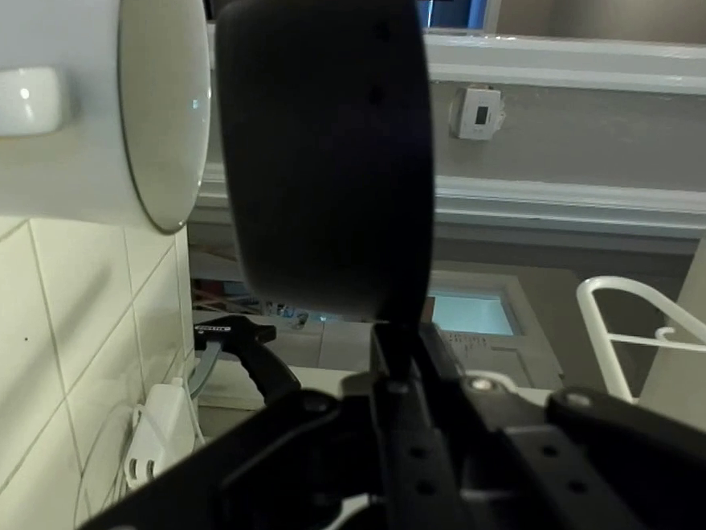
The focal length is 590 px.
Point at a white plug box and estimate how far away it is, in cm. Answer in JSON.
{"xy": [476, 112], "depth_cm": 146.1}
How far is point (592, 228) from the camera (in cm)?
149.0
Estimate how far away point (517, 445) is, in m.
0.098
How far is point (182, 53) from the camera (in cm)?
21.4
